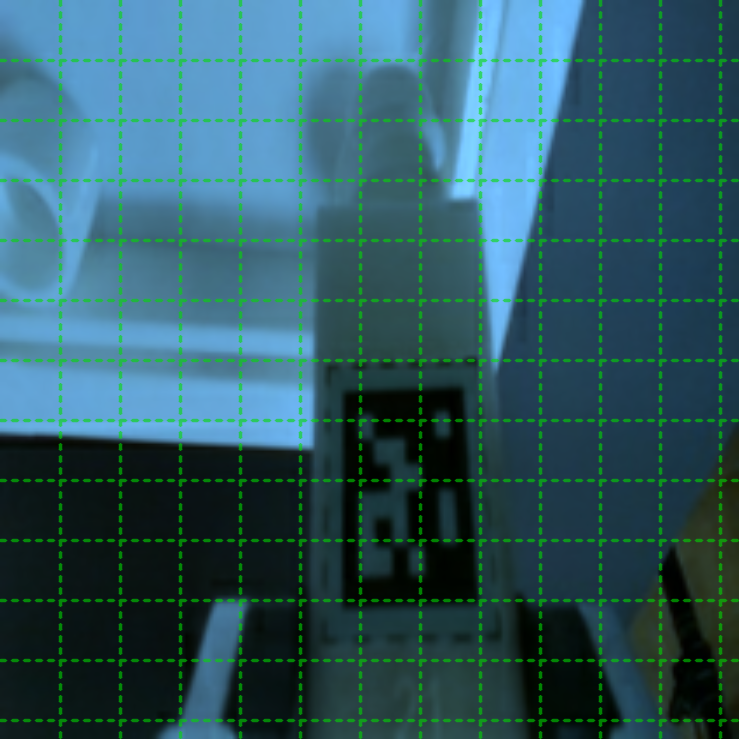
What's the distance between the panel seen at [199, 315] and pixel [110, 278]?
1.3 inches
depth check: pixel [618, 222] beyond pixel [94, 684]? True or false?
False
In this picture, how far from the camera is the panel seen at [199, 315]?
7.5 inches
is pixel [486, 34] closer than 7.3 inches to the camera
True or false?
True
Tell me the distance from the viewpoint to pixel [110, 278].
7.4 inches
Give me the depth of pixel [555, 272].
8.7 inches
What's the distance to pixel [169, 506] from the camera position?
10.2 inches
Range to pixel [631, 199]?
8.2 inches
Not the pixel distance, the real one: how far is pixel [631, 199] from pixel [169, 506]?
8.8 inches
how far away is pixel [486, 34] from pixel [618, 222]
3.8 inches
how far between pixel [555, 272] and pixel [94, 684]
11.7 inches
